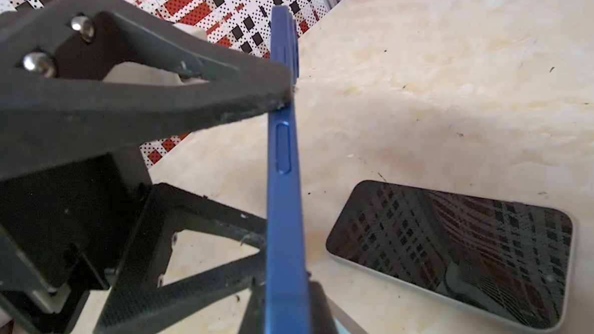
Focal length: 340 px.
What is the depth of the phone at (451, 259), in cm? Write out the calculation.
Actual span ≈ 6.8 cm
Opposite edges: (438, 297), (474, 197)
Apparent span = √((474 − 438)² + (297 − 197)²) = 106 px
Depth = focal length × actual span / apparent span = 340 × 6.8 / 106 = 21.8 cm
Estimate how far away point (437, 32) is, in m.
0.42
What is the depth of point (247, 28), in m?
0.67
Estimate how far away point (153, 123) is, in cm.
8.3
